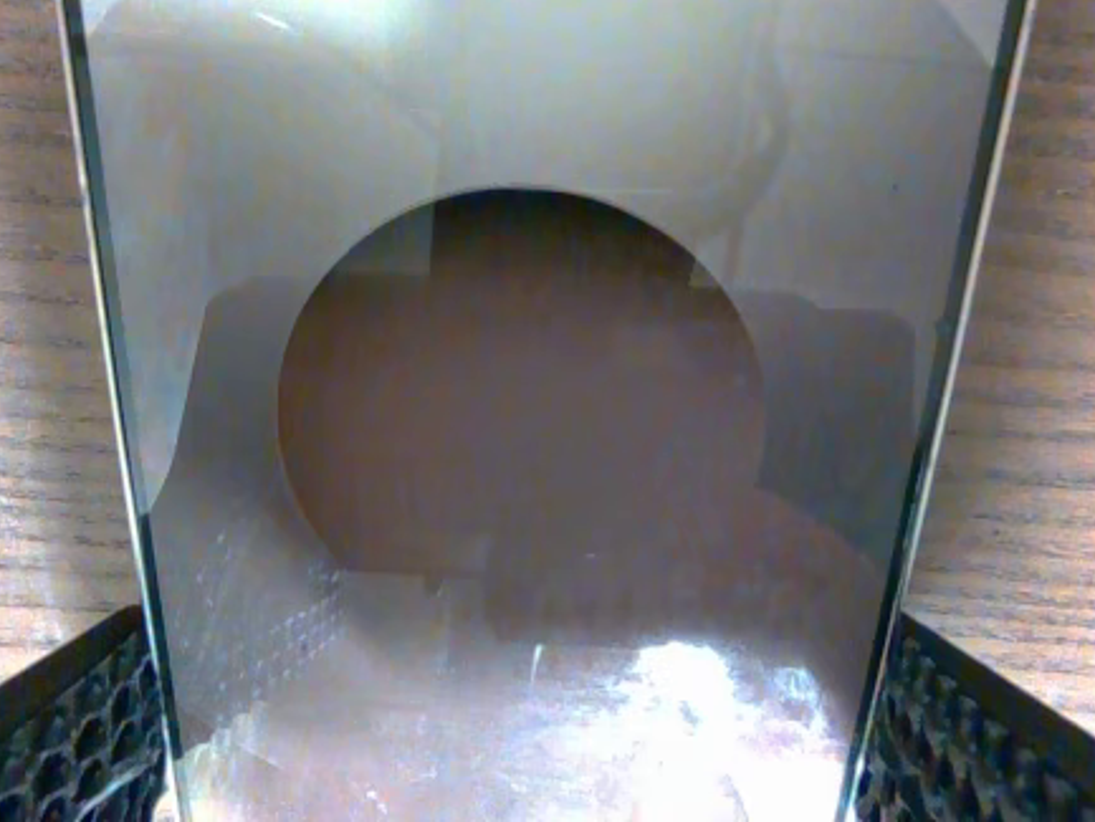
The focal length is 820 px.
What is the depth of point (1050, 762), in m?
0.063
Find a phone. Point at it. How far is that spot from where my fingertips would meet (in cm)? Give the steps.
Where the fingertips would meet: at (509, 658), depth ≈ 9.5 cm
Phone: at (542, 173), depth ≈ 7.1 cm
Forward = object depth - fingertip depth = 7.1 - 9.5 = -2.4 cm
Right of the fingertips ≈ 0.3 cm
Down from the fingertips ≈ -5.0 cm
Distance = √(forward² + right² + down²) = √((-2.4)² + 0.3² + (-5.0)²) = 5.6 cm
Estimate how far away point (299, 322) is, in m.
0.076
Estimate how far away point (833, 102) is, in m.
0.069
